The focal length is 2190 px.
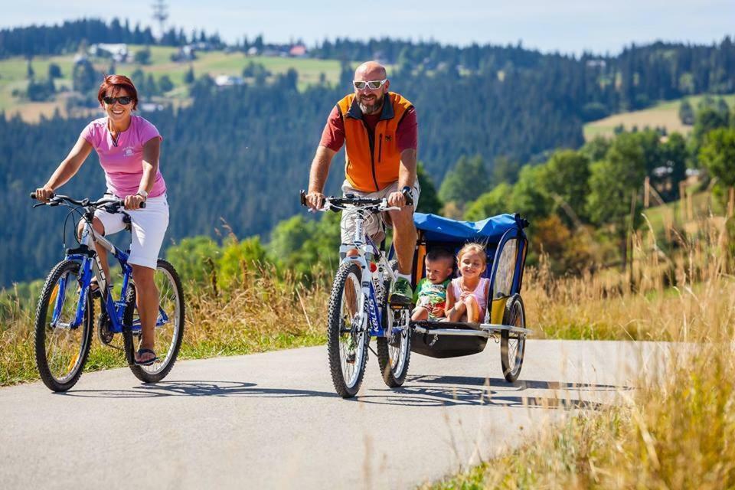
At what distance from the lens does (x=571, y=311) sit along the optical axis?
82.8ft

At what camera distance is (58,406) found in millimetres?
12797

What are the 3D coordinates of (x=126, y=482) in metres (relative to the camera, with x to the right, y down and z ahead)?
(-1.02, 1.01, 9.30)

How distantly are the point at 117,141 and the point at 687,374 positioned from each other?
549 cm

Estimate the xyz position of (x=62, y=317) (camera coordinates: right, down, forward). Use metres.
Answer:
(-1.96, 0.46, 14.02)

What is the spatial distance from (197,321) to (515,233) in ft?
18.2

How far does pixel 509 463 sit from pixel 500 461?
0.36 meters

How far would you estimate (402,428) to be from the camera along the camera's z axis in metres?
11.8

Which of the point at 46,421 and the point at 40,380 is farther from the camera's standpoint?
the point at 40,380

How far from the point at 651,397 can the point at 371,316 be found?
4.03m

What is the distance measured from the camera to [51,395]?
13.6 metres

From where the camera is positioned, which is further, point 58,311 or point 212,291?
point 212,291

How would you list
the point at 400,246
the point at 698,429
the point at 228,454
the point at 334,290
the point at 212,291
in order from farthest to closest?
the point at 212,291
the point at 400,246
the point at 334,290
the point at 228,454
the point at 698,429

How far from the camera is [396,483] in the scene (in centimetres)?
934

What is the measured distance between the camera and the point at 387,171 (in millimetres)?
15102

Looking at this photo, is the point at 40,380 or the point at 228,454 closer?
the point at 228,454

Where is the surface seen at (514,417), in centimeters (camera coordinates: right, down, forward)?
(84, 98, 1247)

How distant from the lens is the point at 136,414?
12367mm

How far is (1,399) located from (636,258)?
5033 millimetres

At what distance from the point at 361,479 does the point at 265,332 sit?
1222 centimetres

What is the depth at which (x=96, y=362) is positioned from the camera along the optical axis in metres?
16.7

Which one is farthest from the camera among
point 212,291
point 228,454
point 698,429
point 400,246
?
point 212,291

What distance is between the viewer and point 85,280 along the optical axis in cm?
1375
